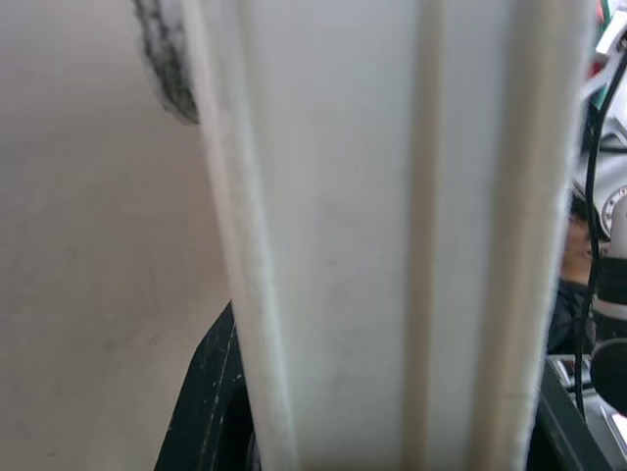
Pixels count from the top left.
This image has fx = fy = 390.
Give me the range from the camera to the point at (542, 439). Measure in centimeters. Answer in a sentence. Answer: The distance between the lens and the point at (542, 439) is 6.3 centimeters.
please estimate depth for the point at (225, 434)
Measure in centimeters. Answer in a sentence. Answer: In this image, the depth of the point at (225, 434) is roughly 5.8 centimeters.
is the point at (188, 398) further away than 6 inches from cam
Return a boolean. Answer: False
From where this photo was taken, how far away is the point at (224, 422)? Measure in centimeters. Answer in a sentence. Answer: From the lens, the point at (224, 422) is about 5.9 centimeters away.
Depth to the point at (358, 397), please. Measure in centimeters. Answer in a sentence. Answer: The range from the camera to the point at (358, 397) is 6.0 centimeters.
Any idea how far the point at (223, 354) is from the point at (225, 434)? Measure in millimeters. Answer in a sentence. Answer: The point at (223, 354) and the point at (225, 434) sit about 13 millimeters from each other.
